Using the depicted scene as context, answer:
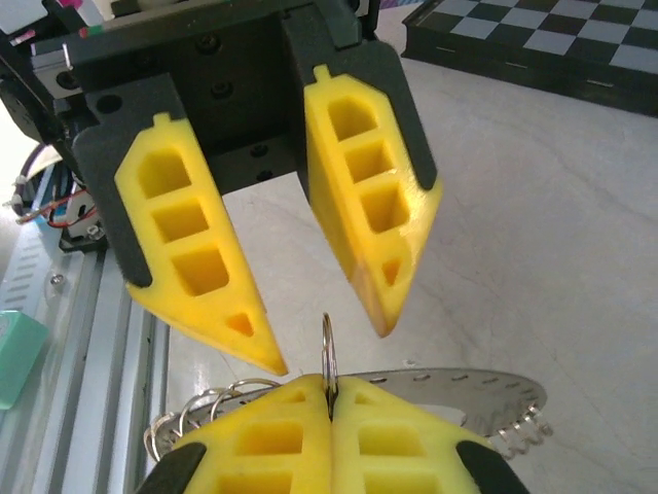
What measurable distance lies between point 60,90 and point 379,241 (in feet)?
0.301

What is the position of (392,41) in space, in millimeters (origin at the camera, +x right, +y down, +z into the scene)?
(88, -268, 520)

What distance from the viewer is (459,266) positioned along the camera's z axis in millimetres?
306

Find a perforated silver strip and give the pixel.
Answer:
(463, 389)

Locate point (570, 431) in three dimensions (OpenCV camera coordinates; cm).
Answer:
(14.2, 10.6, 23.1)

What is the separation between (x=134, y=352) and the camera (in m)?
0.292

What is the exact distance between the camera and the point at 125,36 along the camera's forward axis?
0.317 ft

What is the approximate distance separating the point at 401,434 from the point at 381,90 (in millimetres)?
79

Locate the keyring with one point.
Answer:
(328, 345)

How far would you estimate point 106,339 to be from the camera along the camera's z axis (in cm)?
30.1

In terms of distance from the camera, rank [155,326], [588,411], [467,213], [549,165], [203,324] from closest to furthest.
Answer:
[203,324], [588,411], [155,326], [467,213], [549,165]

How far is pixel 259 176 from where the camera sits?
151 millimetres

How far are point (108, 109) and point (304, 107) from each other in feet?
0.160

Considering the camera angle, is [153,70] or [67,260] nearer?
[153,70]

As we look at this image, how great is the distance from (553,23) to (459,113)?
0.148 metres

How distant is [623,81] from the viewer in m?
0.372

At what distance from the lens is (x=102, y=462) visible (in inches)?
9.73

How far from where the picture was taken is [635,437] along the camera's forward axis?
22.6cm

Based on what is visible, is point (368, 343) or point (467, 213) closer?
point (368, 343)
